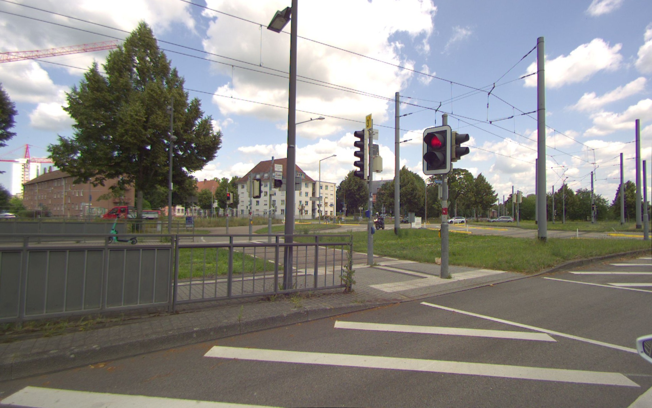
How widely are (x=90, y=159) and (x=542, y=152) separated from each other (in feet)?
89.7

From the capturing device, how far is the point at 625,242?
1223cm

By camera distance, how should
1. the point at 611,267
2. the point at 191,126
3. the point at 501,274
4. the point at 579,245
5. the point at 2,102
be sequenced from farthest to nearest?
the point at 191,126 > the point at 2,102 > the point at 579,245 > the point at 611,267 > the point at 501,274

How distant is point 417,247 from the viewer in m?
13.4

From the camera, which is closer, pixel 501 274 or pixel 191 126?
pixel 501 274

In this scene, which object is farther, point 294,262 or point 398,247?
point 398,247

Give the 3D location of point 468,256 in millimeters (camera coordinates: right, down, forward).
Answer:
(4112, 1398, 9817)

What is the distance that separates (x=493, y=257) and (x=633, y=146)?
2803 cm

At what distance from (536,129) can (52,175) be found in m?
98.8

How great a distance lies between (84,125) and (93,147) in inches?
85.5

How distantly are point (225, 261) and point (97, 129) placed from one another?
20.8 meters

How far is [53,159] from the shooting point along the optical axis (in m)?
21.6

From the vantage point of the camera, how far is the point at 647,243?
42.0ft

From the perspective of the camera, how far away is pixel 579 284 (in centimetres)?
674

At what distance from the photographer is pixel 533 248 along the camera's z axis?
1080cm

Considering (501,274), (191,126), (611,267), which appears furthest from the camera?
(191,126)

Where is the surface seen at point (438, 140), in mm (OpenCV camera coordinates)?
(2326, -1346, 7068)

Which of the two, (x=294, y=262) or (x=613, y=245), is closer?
(x=294, y=262)

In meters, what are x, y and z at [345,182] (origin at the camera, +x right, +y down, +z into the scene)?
(3.83, -5.25, 77.20)

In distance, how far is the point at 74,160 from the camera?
22644mm

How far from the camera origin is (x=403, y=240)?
15502mm

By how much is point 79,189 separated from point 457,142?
82.9m

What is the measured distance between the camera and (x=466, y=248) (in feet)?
39.1
